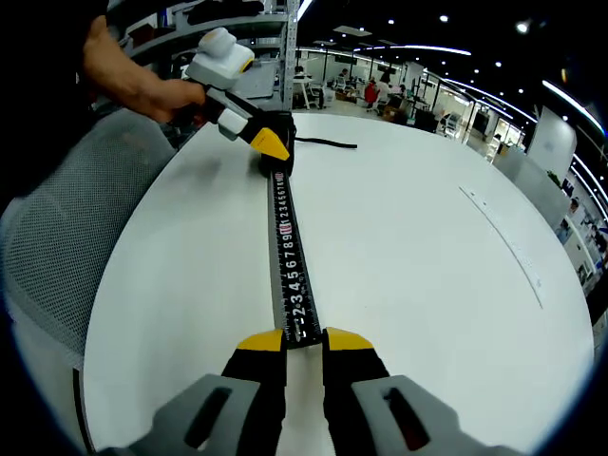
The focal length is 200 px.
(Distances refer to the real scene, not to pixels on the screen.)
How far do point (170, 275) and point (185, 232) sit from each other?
0.184 feet

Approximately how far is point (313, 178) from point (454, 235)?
215 mm

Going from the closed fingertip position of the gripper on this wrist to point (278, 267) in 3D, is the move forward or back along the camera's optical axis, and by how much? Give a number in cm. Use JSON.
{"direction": "forward", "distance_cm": 2.1}

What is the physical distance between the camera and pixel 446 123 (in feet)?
12.071

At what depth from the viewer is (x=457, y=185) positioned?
331mm

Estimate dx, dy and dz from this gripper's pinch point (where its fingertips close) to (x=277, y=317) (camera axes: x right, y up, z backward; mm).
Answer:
(-25, 3, -10)

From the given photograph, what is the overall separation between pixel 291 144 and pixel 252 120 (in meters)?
0.062

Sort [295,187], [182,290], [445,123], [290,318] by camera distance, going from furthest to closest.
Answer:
[445,123], [295,187], [182,290], [290,318]

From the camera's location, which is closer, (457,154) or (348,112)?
(457,154)

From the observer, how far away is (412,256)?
0.191m

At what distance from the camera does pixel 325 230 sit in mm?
208

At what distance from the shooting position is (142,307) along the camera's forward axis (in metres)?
0.127

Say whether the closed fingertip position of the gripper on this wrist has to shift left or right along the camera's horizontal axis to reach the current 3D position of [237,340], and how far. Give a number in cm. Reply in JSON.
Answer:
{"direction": "left", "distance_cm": 5.5}

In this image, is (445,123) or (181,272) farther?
(445,123)

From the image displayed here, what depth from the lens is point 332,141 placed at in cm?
39.6

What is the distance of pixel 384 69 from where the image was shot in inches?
155.12

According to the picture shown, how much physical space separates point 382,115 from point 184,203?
5.140 m

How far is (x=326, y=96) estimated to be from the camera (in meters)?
3.758

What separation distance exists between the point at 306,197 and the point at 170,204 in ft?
0.598

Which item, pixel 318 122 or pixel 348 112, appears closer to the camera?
pixel 318 122

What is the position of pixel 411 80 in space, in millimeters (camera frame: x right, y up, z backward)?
(2802, 4173, -3650)

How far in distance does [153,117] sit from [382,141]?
1.571ft

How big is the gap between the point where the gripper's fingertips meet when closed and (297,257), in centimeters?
5.4

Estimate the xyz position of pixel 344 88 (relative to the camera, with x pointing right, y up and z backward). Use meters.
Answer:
(1.059, 4.212, -4.597)

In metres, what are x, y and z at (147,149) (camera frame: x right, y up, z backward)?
(-0.306, 0.165, -0.269)

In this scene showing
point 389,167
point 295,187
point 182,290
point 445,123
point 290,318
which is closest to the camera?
point 290,318

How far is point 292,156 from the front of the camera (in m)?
0.253
